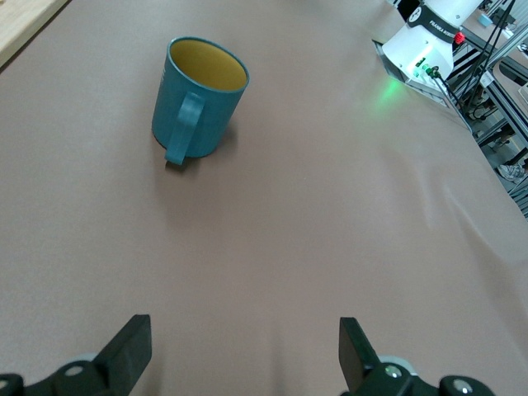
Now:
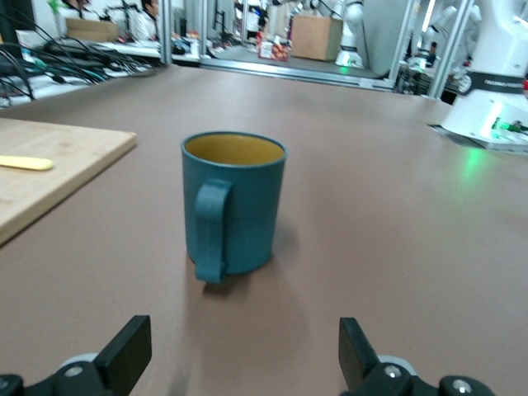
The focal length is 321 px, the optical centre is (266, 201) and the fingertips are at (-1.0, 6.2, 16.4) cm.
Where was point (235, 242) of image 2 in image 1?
[196, 138]
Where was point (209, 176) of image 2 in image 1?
[189, 89]
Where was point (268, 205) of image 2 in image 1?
[224, 118]
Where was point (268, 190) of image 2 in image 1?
[228, 108]
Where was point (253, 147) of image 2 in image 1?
[222, 60]
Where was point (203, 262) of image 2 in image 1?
[172, 151]
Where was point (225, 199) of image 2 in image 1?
[200, 113]
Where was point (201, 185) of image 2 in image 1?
[183, 98]
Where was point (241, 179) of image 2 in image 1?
[212, 99]
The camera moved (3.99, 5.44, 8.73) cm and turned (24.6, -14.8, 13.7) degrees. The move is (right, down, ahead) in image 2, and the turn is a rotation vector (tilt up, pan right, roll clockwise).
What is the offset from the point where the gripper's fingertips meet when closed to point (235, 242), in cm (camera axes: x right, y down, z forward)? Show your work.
Same point in image 1: (196, 138)
Lens distortion: small
Without the rotation = (196, 138) rotated by (-24.6, 14.8, -13.7) degrees = (284, 286)
Shift in x = 284 − 235 = 49 px
Pixels from centre = 284 − 266 = 18 px
Depth = (focal length × move right − pixels from centre × move ahead) ÷ shift = (321 × 3.99 − 18 × 8.73) ÷ 49 = (1280.79 − 157.14) ÷ 49 = 1123.65 ÷ 49 = 22.9 cm
Right of the camera = (x − centre x) × depth ÷ focal length = (235 − 266) × 22.9 ÷ 321 = -2.2 cm
Down from the camera = (y − centre y) × depth ÷ focal length = (242 − 201) × 22.9 ÷ 321 = 2.9 cm
Offset = (right, down, depth) − fingertips = (-2.2, 2.9, 22.9) − (-1.0, 6.2, 16.4) = (-1.2, -3.3, 6.5) cm
Between the fingers? no
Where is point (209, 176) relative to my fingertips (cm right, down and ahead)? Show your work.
Same point in image 1: (189, 89)
Lens distortion: small
Without the rotation = (189, 89) rotated by (-24.6, 14.8, -13.7) degrees = (269, 242)
Shift in y = 242 − 176 = 66 px
Pixels from centre = 242 − 201 = 41 px
Depth = (focal length × move down − pixels from centre × move ahead) ÷ shift = (321 × 5.44 − 41 × 8.73) ÷ 66 = (1746.24 − 357.93) ÷ 66 = 1388.31 ÷ 66 = 21.0 cm
Right of the camera = (x − centre x) × depth ÷ focal length = (209 − 266) × 21.0 ÷ 321 = -3.7 cm
Down from the camera = (y − centre y) × depth ÷ focal length = (176 − 201) × 21.0 ÷ 321 = -1.6 cm
Offset = (right, down, depth) − fingertips = (-3.7, -1.6, 21.0) − (-1.0, 6.2, 16.4) = (-2.7, -7.8, 4.6) cm
Between the fingers? no
